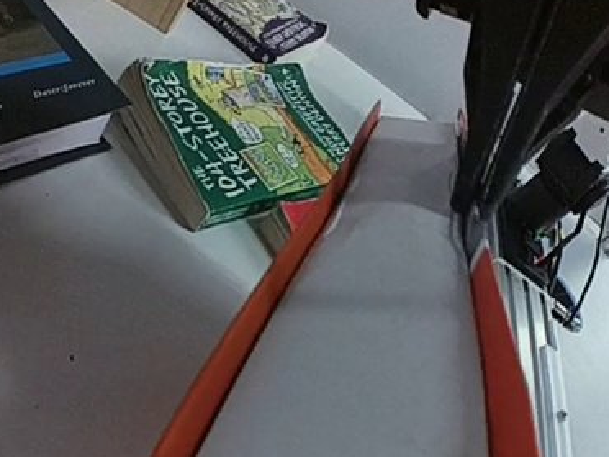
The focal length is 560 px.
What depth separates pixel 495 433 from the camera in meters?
0.071

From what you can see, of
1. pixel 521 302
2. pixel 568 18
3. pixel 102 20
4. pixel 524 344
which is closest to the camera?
pixel 568 18

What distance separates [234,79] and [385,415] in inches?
16.43

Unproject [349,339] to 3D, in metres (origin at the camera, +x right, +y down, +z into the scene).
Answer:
(0.007, 0.018, 0.088)

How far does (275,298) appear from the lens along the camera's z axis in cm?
10.0

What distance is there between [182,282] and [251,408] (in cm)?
26.9

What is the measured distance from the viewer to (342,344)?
0.284 feet

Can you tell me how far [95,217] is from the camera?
32.6 cm

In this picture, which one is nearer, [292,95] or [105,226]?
[105,226]

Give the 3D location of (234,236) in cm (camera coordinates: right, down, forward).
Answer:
(-4.8, 0.5, 38.4)

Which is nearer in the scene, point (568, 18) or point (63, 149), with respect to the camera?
point (568, 18)

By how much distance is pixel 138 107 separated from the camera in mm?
376

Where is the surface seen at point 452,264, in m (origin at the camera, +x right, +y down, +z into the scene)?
(0.030, 0.007, 0.111)

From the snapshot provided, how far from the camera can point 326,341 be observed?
0.286 feet

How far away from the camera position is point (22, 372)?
24.1 centimetres

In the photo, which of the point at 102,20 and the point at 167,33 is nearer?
the point at 102,20

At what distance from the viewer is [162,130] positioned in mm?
365

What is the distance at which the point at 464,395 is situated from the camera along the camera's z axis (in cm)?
7.8

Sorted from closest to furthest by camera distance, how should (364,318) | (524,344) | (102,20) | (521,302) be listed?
1. (364,318)
2. (102,20)
3. (524,344)
4. (521,302)

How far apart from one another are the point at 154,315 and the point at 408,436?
0.849 ft

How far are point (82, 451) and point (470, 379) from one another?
216mm

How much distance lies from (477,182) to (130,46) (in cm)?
40.5

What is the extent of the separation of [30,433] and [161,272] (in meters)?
0.131
